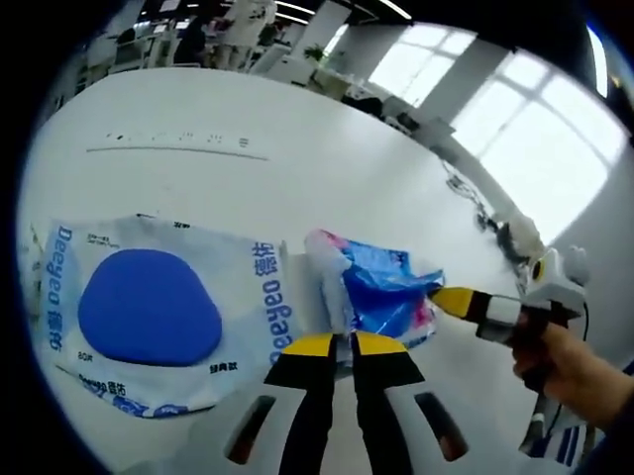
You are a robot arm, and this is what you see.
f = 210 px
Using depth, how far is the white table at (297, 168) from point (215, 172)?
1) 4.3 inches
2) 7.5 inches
1) 4.3 inches
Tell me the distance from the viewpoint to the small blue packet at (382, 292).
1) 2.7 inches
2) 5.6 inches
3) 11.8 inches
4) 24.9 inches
2) 5.6 inches
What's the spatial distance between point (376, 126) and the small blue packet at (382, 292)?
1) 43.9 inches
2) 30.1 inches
2) 30.1 inches
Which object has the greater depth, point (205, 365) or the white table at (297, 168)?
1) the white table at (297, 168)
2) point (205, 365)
1) the white table at (297, 168)
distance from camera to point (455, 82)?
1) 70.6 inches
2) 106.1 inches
1) 70.6 inches
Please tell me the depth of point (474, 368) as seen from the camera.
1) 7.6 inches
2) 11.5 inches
1) 7.6 inches
